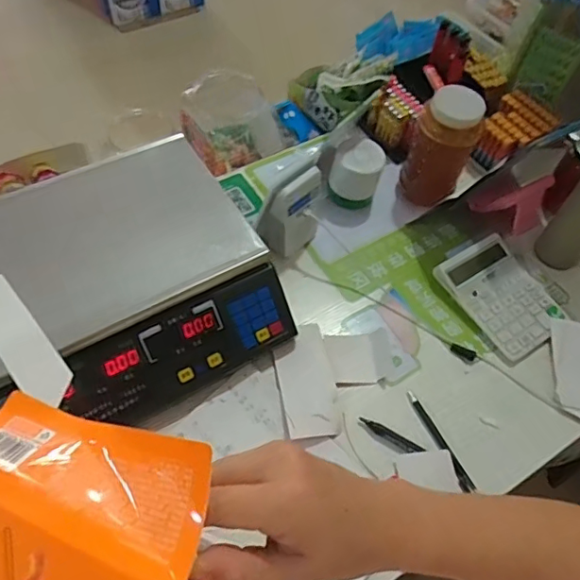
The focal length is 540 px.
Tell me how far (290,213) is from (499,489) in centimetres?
41.6

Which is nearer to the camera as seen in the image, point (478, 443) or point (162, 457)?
point (162, 457)

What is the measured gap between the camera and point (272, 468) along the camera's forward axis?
263 mm

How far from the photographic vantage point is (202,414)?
0.645m

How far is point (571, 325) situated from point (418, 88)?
0.456 m

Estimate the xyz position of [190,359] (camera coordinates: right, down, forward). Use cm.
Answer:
(-11.6, 8.1, 62.4)

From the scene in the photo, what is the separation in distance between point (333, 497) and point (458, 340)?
496 mm

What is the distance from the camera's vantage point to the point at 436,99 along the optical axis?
0.726m

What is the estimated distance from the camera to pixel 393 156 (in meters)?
0.900

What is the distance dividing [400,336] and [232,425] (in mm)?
249

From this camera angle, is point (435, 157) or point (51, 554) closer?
point (51, 554)

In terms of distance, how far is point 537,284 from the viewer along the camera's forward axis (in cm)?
76.6

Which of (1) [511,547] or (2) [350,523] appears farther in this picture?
(1) [511,547]

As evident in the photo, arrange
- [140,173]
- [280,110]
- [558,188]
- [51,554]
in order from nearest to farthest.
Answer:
[51,554]
[140,173]
[558,188]
[280,110]

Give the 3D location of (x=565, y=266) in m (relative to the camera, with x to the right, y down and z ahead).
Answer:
(0.404, -0.034, 0.785)

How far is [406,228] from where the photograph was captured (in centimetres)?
81.9

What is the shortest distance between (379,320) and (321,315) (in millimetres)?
78

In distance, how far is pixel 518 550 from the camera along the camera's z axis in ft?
0.985

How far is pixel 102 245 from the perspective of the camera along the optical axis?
0.620 metres

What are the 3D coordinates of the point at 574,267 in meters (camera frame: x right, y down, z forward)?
(0.416, -0.032, 0.783)

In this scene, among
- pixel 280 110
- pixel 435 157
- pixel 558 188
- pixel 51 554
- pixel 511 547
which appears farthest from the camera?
pixel 280 110

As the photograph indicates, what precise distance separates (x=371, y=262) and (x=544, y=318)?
247 millimetres

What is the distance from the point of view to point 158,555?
24.3 cm
